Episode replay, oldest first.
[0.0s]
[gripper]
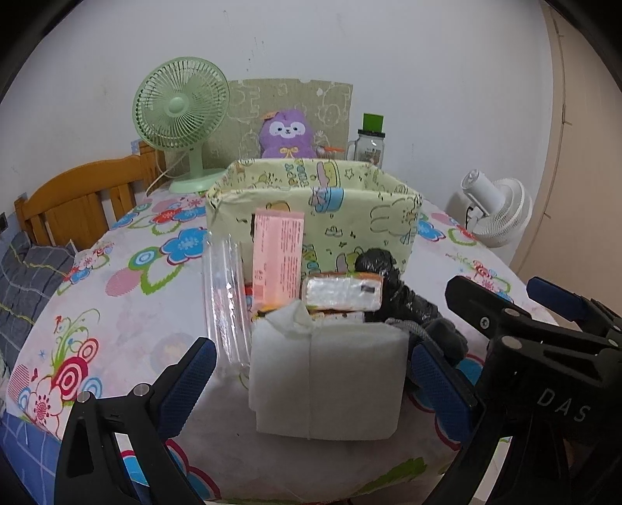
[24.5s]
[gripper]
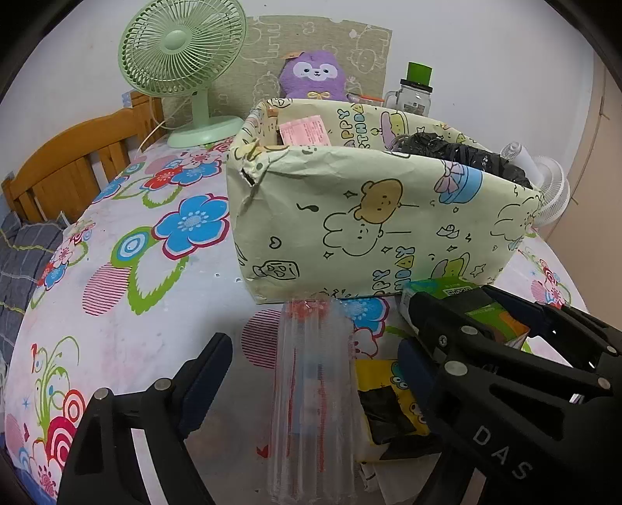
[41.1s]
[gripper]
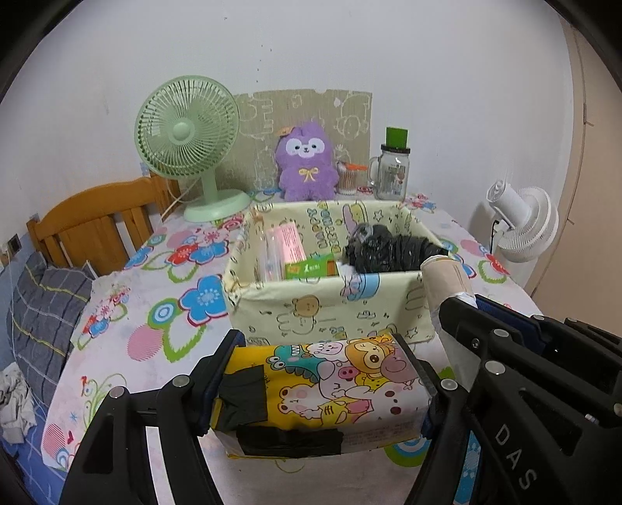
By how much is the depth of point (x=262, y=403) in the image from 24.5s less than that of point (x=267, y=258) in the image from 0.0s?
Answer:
0.077 metres.
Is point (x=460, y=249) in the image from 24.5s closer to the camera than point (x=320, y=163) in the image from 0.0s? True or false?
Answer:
True.
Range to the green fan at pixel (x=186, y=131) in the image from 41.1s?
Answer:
0.334 metres.
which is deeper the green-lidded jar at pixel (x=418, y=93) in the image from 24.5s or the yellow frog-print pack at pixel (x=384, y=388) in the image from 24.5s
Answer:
The green-lidded jar.
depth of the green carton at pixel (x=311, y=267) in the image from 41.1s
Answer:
0.240 metres.
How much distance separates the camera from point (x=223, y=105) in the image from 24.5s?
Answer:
0.454 metres.
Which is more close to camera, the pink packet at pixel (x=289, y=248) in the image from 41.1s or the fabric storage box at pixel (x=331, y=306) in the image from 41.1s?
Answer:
The fabric storage box.
